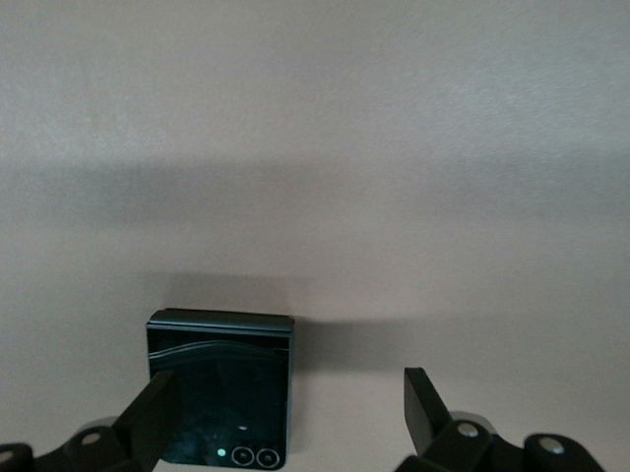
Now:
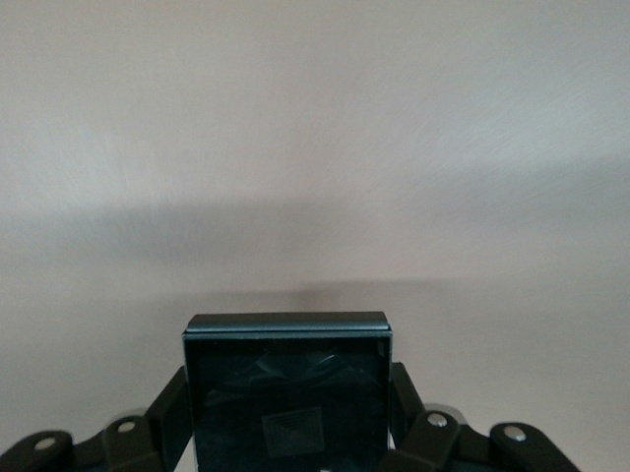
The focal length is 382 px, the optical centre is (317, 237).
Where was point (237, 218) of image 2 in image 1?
[214, 127]
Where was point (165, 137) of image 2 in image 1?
[136, 24]
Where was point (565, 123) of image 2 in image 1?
[587, 42]
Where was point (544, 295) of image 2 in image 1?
[540, 235]
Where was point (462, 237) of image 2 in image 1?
[459, 165]
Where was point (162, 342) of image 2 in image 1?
[126, 261]
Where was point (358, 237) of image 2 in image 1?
[347, 157]
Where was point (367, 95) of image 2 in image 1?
out of view
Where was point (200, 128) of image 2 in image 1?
[176, 17]
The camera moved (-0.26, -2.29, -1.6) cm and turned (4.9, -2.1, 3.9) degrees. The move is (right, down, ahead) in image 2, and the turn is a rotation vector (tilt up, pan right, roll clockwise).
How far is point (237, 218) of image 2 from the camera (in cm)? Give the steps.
Same point in image 1: (214, 127)
Lens distortion: small
Corrected for the turn = (214, 127) rotated by (-4.9, 2.1, -3.9) degrees = (225, 169)
Shift in y = 169 − 218 = -49 px
Pixels from centre = 169 − 237 = -68 px
Depth = (focal length × move down − pixels from centre × move ahead) / shift = (382 × (-2.29) − (-68) × (-1.6)) / (-49) = (-874.78 − 108.8) / (-49) = -983.58 / (-49) = 20.1 cm
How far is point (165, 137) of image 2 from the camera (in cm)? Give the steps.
Same point in image 1: (136, 24)
Lens distortion: small
Corrected for the turn = (136, 24) rotated by (-4.9, 2.1, -3.9) degrees = (148, 79)
Shift in y = 79 − 137 = -58 px
Pixels from centre = 79 − 237 = -158 px
Depth = (focal length × move down − pixels from centre × move ahead) / shift = (382 × (-2.29) − (-158) × (-1.6)) / (-58) = (-874.78 − 252.8) / (-58) = -1127.58 / (-58) = 19.4 cm
